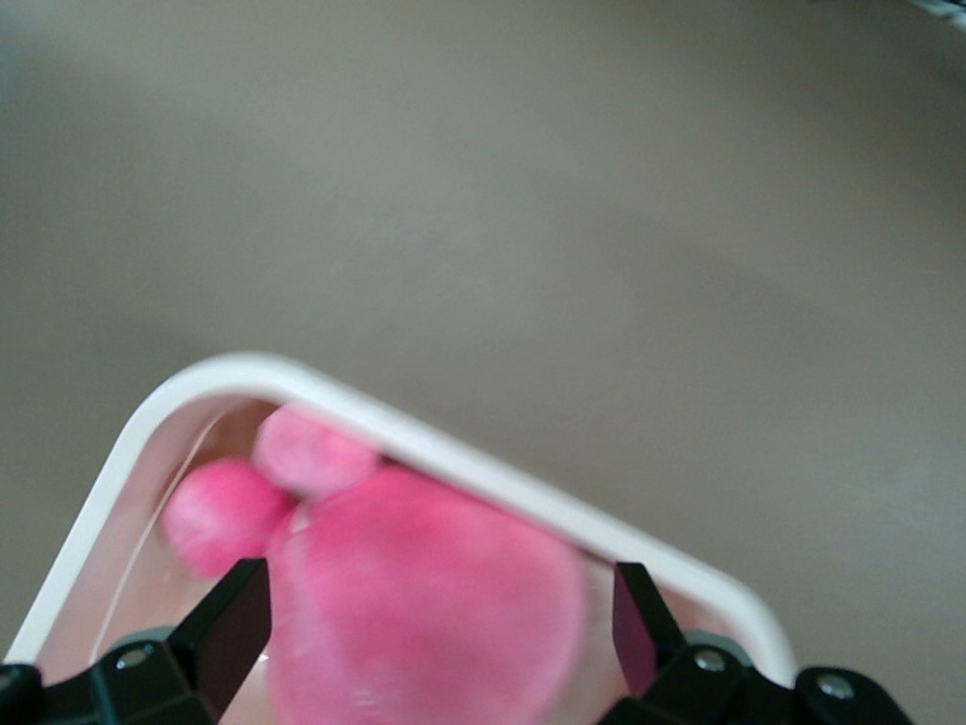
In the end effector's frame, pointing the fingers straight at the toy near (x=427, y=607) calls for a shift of 0.6 in left and 2.5 in down.
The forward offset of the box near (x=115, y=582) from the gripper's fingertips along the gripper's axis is 4.6 in.
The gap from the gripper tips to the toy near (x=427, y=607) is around 4.6 in.
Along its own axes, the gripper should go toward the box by 6.7 in left and 2.4 in down.
